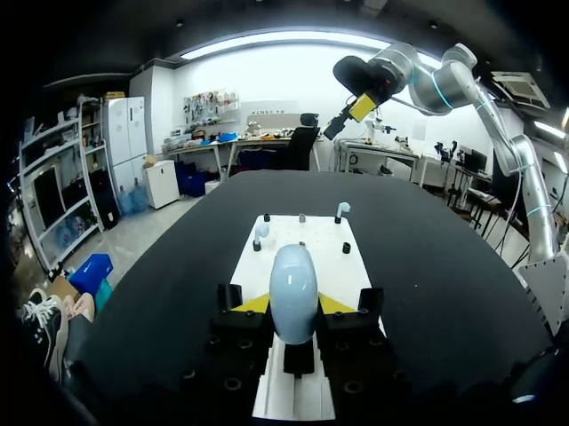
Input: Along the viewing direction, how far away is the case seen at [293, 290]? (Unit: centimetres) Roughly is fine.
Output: Somewhere near 8 cm.
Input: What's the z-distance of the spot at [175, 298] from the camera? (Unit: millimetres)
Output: It's roughly 175 mm from the lens.
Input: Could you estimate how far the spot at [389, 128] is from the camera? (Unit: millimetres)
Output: That's 2094 mm.
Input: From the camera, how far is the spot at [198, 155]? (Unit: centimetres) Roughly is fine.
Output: 275 cm, roughly.
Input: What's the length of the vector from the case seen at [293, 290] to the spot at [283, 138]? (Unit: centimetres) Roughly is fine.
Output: My estimate is 255 cm.
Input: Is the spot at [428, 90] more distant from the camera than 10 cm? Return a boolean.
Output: true
